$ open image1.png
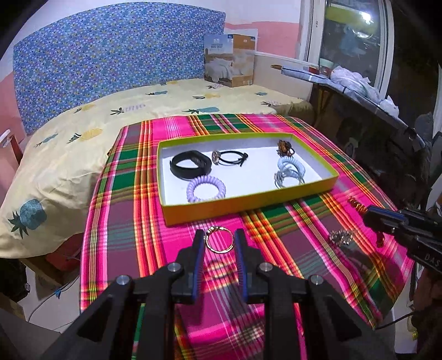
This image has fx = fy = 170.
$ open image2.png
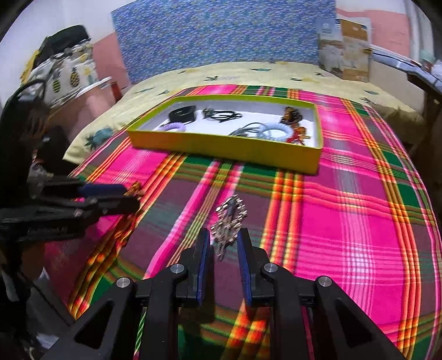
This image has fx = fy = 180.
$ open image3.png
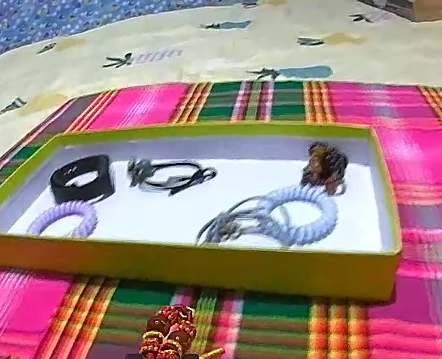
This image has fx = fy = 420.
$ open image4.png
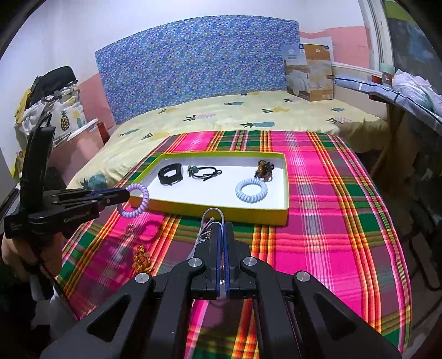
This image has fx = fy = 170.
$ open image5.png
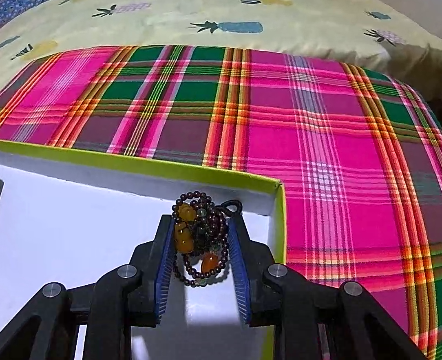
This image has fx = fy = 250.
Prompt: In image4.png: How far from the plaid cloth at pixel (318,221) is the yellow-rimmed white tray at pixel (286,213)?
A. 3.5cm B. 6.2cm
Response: B

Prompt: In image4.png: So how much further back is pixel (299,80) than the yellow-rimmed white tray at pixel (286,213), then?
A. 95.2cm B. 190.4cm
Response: A

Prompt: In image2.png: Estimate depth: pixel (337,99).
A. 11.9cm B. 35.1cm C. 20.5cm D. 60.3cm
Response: B

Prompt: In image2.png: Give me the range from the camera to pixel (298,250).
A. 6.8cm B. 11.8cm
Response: B

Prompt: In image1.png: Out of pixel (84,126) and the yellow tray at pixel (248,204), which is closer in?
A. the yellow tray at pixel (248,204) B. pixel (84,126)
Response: A

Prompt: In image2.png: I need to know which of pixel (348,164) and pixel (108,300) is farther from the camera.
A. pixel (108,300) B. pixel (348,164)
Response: B

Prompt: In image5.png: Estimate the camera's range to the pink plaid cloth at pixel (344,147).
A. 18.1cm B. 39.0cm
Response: A

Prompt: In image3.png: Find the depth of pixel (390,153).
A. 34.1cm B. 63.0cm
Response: A

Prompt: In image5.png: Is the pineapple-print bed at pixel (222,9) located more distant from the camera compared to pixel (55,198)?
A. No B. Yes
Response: B

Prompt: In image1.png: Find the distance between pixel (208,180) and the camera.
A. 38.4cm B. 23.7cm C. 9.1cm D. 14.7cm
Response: B

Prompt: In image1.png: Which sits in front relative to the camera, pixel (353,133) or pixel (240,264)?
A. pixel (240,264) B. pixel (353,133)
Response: A

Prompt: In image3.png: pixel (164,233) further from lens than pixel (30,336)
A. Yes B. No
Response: A

